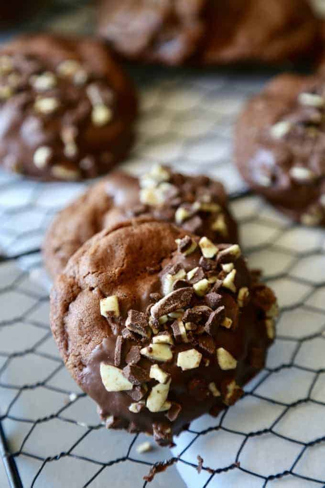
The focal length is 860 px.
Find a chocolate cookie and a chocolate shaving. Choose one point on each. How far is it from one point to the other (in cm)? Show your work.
Chocolate cookie: at (159, 326), depth ≈ 25.2 cm
Chocolate shaving: at (172, 302), depth ≈ 25.3 cm
Offset in the image plane ≈ 0.8 cm
Depth offset = 25.3 - 25.2 = 0.1 cm
Straight-line distance = √(offset in the image plane² + depth offset²) = √(0.8² + 0.1²) = 0.8 cm
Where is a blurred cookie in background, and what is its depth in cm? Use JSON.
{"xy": [141, 202], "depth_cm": 30.2}
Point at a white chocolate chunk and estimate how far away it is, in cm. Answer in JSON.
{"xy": [157, 396], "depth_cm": 24.8}
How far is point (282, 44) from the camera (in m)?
0.39
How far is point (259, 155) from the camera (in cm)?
33.7
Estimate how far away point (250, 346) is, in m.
0.27
